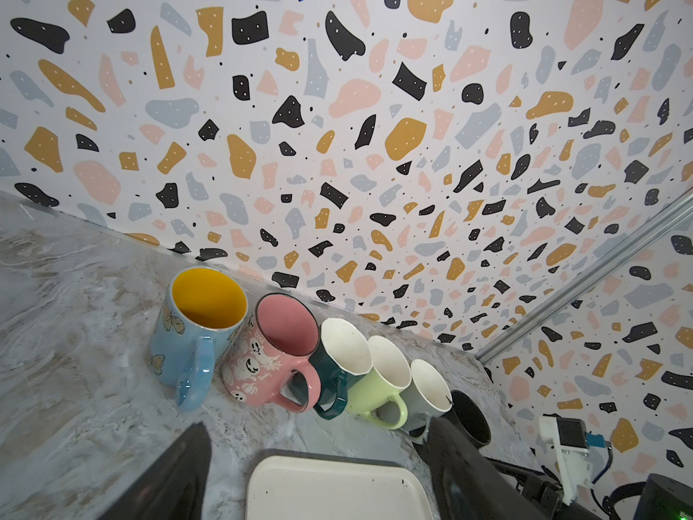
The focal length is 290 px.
How far would I have to move to get from the spot at (357, 43) to the spot at (33, 489) in a straight line (m)? Roughly is fine. Use a full sentence. -> In the real scene, the spot at (357, 43) and the spot at (33, 489) are separated by 0.54 meters, point to point.
I want to know how far the spot at (21, 297) is from the spot at (661, 51). Measure in m. Roughly is fine. Use a full sentence. -> The estimated distance from the spot at (661, 51) to the spot at (21, 297) is 0.92 meters.
I need the depth offset of the spot at (661, 51) relative to the spot at (357, 43), please. Measure in m. Roughly is fine. Use a full sentence. -> Measured from the camera, the spot at (661, 51) sits behind the spot at (357, 43) by 0.11 meters.
Compute the depth of the spot at (331, 298) in camera coordinates. Measure in m. Roughly is fine. Use a full sentence. -> The distance between the lens and the spot at (331, 298) is 0.65 meters.
